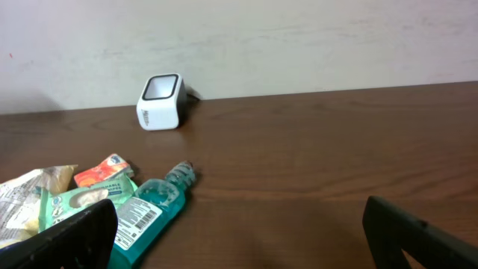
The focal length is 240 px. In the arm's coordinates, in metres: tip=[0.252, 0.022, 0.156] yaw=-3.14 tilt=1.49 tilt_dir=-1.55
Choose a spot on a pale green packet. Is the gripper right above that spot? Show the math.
Pale green packet: at (60, 205)
Spot straight below the gripper: below the picture
Offset right in the picture ≈ -0.238 m
Offset up in the picture ≈ 0.146 m
Picture right, in the arm's axes = (cos(yaw), sin(yaw)) = (cos(-3.14), sin(-3.14)) = (-1.000, -0.002)
Picture up, in the arm's axes = (-sin(yaw), cos(yaw)) = (0.002, -1.000)
Move = offset right * picture right + offset up * picture up = -0.238 * (-1.000, -0.002) + 0.146 * (0.002, -1.000) = (0.238, -0.146) m
Target = tip + move = (0.252, 0.022) + (0.238, -0.146) = (0.490, -0.124) m
Distance to move = sqrt(0.238^2 + (-0.146)^2) = 0.279 m
Lined up (within 0.02 m)? 0.279 >= 0.02, so no
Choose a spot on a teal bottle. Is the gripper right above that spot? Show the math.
Teal bottle: at (150, 209)
Spot straight below the gripper: below the picture
Offset right in the picture ≈ -0.120 m
Offset up in the picture ≈ 0.132 m
Picture right, in the arm's axes = (cos(yaw), sin(yaw)) = (cos(-3.14), sin(-3.14)) = (-1.000, -0.002)
Picture up, in the arm's axes = (-sin(yaw), cos(yaw)) = (0.002, -1.000)
Move = offset right * picture right + offset up * picture up = -0.120 * (-1.000, -0.002) + 0.132 * (0.002, -1.000) = (0.120, -0.132) m
Target = tip + move = (0.252, 0.022) + (0.120, -0.132) = (0.372, -0.110) m
Distance to move = sqrt(0.120^2 + (-0.132)^2) = 0.178 m
Lined up (within 0.02 m)? 0.178 >= 0.02, so no
